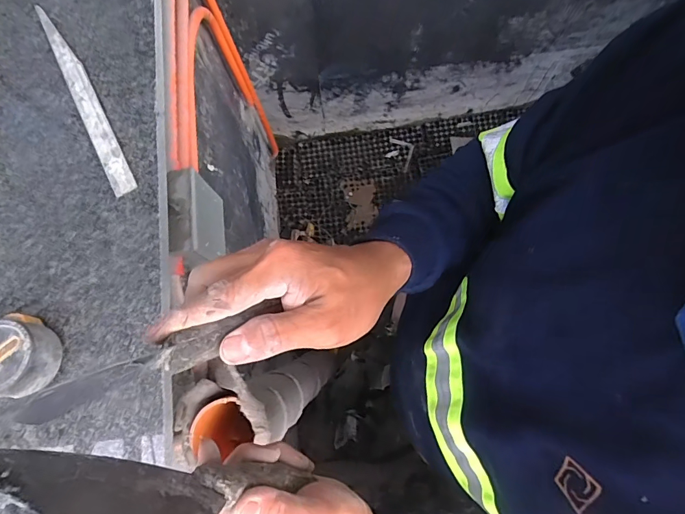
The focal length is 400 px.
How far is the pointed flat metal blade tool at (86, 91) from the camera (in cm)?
46.1
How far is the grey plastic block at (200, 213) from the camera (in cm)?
57.2
